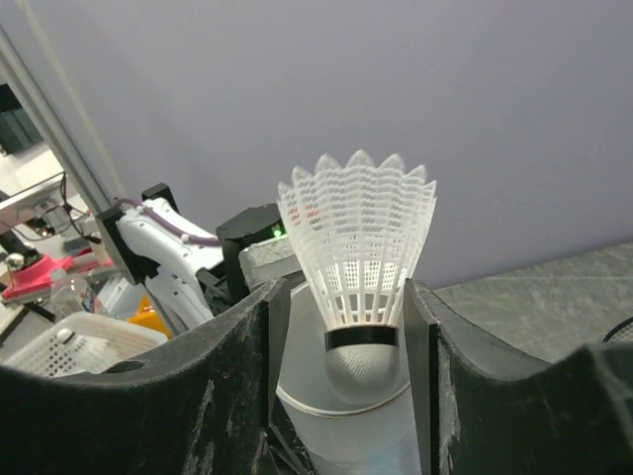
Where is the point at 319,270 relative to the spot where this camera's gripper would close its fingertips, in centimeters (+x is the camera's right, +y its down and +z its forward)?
(-0.9, -0.6, 0.8)

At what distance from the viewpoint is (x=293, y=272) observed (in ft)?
0.815

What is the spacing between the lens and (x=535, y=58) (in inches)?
25.73

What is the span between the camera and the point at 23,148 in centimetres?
347.3

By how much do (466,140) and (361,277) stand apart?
0.650 meters

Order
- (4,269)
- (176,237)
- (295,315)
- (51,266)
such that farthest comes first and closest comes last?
(4,269)
(51,266)
(176,237)
(295,315)

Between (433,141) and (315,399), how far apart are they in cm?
64.1

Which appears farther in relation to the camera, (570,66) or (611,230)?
(611,230)

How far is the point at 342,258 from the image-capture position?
153mm

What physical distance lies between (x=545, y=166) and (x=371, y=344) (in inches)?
28.99

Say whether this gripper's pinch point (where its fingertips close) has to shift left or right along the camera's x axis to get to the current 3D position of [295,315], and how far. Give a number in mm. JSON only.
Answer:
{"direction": "left", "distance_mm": 19}

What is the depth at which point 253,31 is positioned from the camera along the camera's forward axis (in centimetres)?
66.2

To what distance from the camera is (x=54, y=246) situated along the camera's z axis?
1.437 m

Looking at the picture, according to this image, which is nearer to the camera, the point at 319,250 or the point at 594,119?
the point at 319,250

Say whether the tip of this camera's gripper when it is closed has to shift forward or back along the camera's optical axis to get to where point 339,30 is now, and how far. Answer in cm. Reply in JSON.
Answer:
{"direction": "forward", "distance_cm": 50.5}

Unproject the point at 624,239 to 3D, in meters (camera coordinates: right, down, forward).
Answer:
(0.625, 0.005, 0.803)

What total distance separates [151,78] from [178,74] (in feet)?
0.143

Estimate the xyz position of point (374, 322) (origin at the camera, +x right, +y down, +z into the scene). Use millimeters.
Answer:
(20, 29, 145)

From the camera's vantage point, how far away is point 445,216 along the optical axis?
794 mm

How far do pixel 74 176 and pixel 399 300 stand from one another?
0.743 m

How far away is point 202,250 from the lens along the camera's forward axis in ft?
1.537

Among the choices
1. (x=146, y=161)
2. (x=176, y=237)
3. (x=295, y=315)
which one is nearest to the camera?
(x=295, y=315)

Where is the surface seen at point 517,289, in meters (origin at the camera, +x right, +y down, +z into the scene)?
(0.379, 0.098, 0.770)

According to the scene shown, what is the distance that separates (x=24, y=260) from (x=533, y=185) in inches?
56.25

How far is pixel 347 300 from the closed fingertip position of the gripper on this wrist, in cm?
0.4

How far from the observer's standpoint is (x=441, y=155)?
0.739 metres
